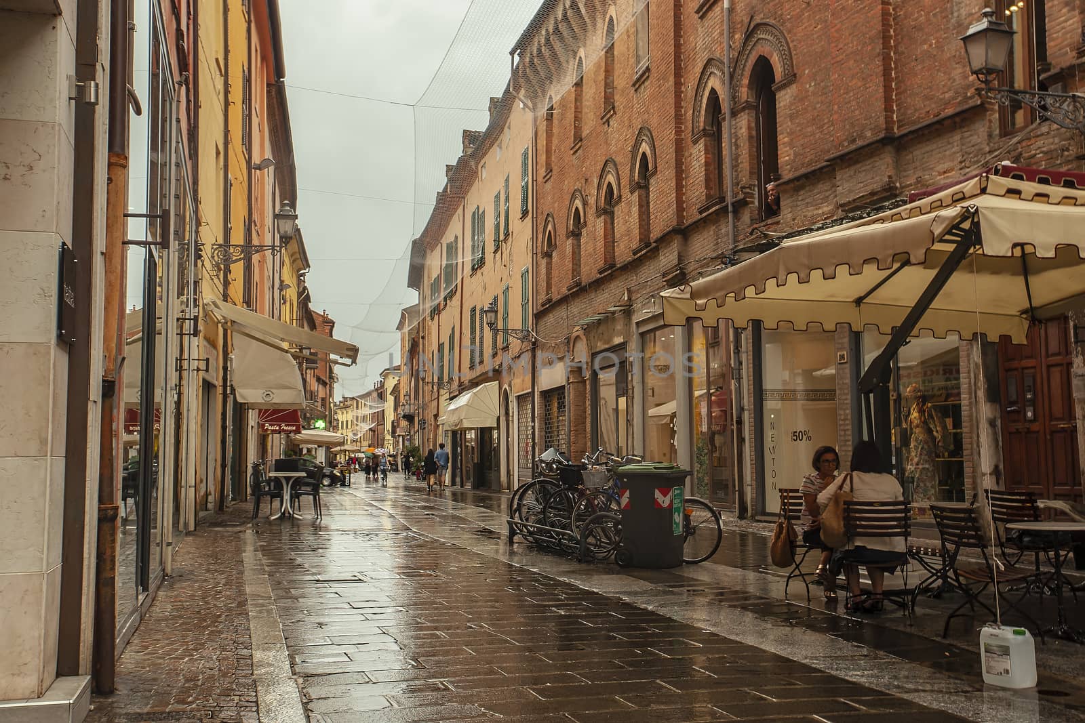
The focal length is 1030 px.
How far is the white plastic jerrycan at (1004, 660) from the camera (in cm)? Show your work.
Edges: (1007, 626), (1007, 688)
Physical size ≈ 31.4 cm
Size in pixels = 688 - 626 = 62 px
Depth = focal length × physical size / size in pixels = 1030 × 31.4 / 62 = 521.6 cm
